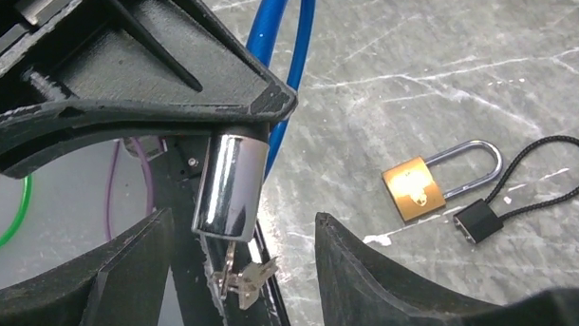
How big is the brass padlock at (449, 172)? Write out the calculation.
Actual size ~ 11.5 cm
Edge pixels: (393, 198), (499, 150)
Apparent size = sqrt((499 - 393)**2 + (198 - 150)**2) = 116 px
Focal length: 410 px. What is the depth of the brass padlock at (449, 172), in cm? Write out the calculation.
Depth = focal length * actual size / apparent size = 410 * 11.5 / 116 = 40.6 cm
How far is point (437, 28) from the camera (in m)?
0.47
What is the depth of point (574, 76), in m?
0.41
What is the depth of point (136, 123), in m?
0.17
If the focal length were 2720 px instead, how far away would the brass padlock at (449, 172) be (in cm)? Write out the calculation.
Depth = focal length * actual size / apparent size = 2720 * 11.5 / 116 = 269.7 cm
